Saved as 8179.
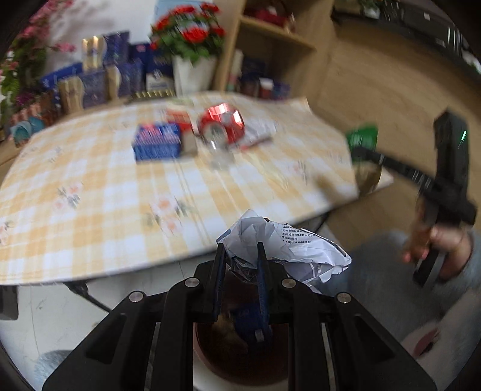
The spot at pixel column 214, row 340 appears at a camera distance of 35.7 cm.
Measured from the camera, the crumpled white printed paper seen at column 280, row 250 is 13.1 cm away.
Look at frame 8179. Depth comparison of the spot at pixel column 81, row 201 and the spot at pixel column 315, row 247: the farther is the spot at pixel column 81, row 201.
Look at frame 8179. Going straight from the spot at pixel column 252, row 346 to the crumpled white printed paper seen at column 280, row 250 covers 43.4 cm.
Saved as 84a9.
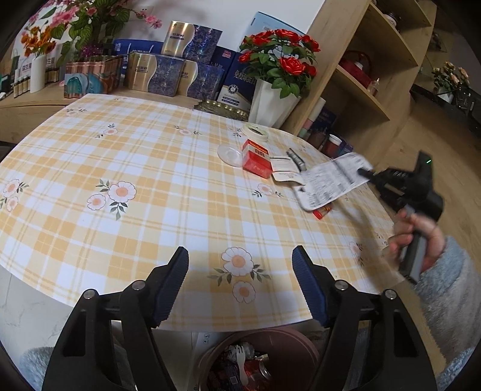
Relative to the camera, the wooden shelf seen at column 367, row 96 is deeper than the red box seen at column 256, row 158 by 18.1 cm.
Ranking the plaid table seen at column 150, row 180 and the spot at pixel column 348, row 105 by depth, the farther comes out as the spot at pixel column 348, row 105.
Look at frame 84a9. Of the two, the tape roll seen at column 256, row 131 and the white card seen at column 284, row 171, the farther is the tape roll.
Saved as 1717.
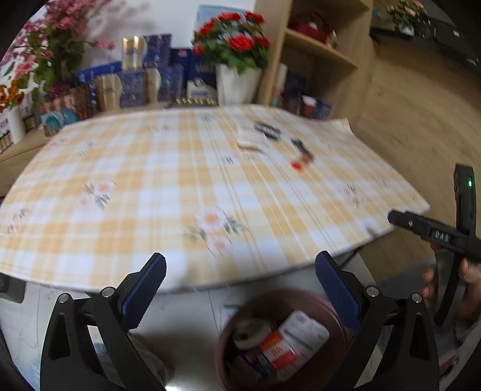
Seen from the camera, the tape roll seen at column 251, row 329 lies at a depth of 32.5 cm.
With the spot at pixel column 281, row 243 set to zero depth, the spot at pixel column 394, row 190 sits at 18.3 cm.
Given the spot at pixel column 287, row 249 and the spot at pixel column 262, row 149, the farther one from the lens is the spot at pixel column 262, row 149.
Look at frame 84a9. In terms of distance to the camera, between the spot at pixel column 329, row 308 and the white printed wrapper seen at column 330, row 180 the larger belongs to the white printed wrapper seen at column 330, row 180.
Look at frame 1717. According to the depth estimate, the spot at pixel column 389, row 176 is 46.0 cm from the camera.
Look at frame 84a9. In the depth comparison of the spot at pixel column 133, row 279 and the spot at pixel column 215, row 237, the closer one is the spot at pixel column 133, row 279.
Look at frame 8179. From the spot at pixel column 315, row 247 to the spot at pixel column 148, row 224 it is 19.2 cm.
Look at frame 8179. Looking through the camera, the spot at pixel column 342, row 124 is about 73.5 cm away.
